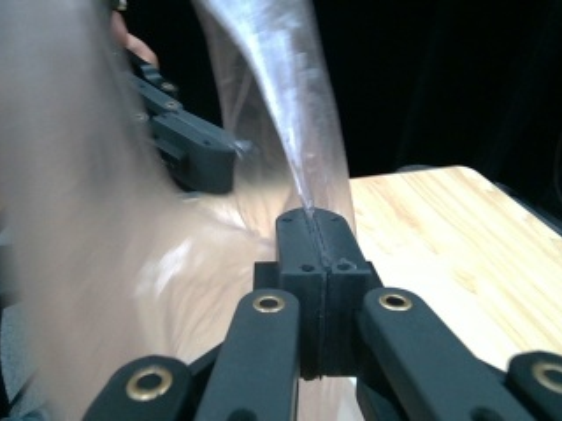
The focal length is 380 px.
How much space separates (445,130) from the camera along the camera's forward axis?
1.418 meters

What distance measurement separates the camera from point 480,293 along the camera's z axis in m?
0.427

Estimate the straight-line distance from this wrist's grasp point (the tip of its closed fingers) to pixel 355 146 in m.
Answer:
1.334

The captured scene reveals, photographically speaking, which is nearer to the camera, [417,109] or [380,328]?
[380,328]

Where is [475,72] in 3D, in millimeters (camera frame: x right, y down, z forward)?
(653, -464, 1291)

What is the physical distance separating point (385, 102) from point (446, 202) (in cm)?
84.3

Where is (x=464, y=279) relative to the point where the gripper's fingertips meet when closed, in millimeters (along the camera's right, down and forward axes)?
(205, 74, 331)

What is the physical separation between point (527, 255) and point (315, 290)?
506mm

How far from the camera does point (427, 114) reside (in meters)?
1.370

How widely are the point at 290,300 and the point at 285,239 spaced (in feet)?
0.100

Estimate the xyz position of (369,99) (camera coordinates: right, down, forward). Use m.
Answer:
(0.300, -0.378, 1.300)

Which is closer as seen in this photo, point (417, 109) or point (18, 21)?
point (18, 21)

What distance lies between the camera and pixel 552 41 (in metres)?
1.174

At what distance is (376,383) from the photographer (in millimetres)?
70

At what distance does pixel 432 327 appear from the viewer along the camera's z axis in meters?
0.063

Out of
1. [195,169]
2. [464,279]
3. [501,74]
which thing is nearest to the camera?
[195,169]

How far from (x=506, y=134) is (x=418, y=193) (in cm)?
102.7

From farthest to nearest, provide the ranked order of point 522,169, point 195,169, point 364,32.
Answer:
point 522,169, point 364,32, point 195,169

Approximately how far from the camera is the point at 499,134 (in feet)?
4.558

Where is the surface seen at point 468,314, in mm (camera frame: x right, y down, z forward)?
(197, 110, 404)

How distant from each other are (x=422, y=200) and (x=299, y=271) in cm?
52.9

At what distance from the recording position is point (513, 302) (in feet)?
1.380

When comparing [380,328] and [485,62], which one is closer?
[380,328]

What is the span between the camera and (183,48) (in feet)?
3.184

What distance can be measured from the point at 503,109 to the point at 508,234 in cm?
103.4

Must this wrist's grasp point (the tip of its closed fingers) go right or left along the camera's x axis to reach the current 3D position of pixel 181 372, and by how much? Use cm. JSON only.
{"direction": "left", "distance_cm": 2.1}

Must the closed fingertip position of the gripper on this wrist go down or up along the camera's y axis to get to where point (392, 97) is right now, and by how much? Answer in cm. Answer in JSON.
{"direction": "up", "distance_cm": 39.4}
